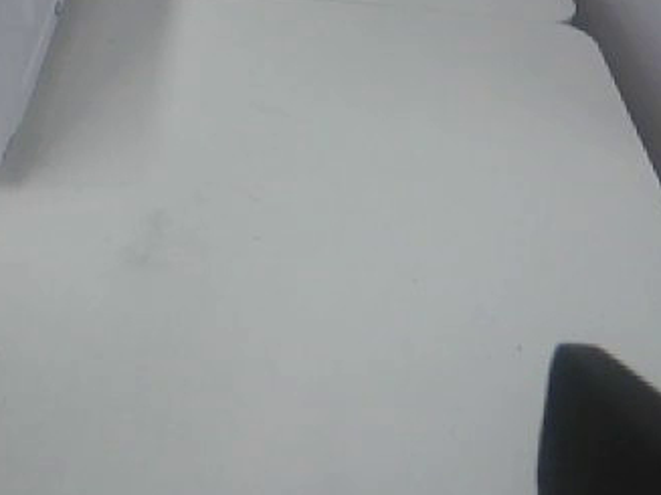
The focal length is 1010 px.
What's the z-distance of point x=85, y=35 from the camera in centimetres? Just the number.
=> 65.3
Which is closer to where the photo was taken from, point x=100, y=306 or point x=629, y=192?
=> point x=100, y=306
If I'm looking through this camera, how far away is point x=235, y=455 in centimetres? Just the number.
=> 44.6
